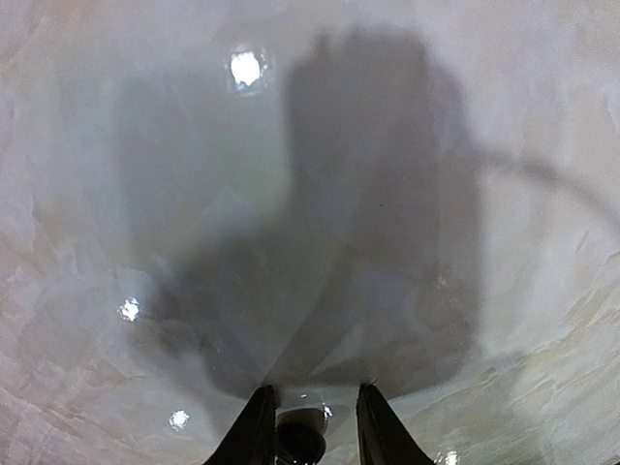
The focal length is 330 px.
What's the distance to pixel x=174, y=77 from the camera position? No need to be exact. I'd estimate 0.06 meters.
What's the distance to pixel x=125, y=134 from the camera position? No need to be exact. I'd estimate 0.06 meters.
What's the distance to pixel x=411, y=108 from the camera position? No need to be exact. I'd estimate 0.06 meters.
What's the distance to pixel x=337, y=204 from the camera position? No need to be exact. I'd estimate 0.07 meters.
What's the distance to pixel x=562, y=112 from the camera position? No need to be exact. I'd estimate 0.06 meters.
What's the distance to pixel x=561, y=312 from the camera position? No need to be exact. I'd estimate 0.08 meters.
